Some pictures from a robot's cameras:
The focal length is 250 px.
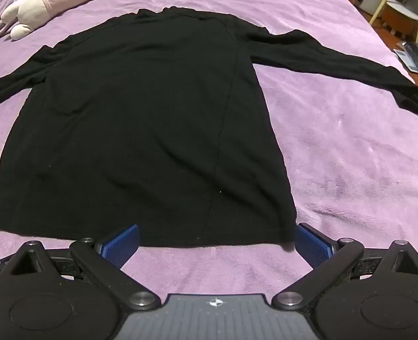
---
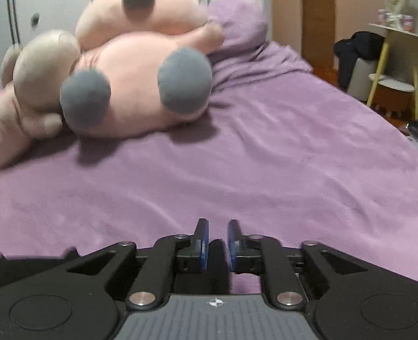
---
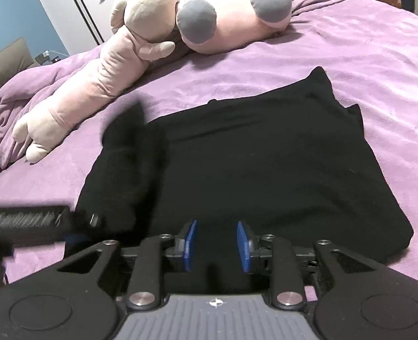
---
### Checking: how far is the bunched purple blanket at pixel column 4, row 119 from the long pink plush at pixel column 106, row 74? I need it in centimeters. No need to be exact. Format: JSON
{"result_cm": 60}

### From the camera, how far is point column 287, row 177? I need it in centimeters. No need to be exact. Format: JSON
{"result_cm": 22}

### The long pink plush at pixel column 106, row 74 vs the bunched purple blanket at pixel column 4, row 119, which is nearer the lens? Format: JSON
{"result": "long pink plush"}

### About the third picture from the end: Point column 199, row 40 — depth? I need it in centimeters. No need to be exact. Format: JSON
{"result_cm": 44}

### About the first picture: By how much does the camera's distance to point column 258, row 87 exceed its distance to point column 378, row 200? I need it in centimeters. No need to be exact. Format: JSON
{"result_cm": 9}

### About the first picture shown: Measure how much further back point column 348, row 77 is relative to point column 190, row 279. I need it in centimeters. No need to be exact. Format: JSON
{"result_cm": 13}

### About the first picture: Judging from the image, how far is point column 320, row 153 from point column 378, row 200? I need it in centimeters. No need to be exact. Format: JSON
{"result_cm": 10}

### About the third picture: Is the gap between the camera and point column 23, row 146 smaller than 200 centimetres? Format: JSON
{"result": true}

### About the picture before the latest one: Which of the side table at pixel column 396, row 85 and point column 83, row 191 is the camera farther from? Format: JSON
{"result": "side table at pixel column 396, row 85"}

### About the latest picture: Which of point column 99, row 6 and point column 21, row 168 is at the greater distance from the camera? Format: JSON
{"result": "point column 99, row 6"}

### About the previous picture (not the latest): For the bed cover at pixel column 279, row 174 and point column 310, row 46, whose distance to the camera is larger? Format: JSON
{"result": "point column 310, row 46"}

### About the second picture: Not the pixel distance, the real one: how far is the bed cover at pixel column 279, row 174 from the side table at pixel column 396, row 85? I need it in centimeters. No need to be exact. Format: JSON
{"result_cm": 177}

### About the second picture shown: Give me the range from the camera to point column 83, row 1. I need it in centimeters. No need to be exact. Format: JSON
{"result_cm": 140}

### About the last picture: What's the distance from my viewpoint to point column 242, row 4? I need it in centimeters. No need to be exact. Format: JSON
{"result_cm": 49}

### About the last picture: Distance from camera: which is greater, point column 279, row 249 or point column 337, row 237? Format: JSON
{"result": "point column 337, row 237"}

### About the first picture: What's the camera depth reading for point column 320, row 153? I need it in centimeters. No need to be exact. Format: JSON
{"result_cm": 30}

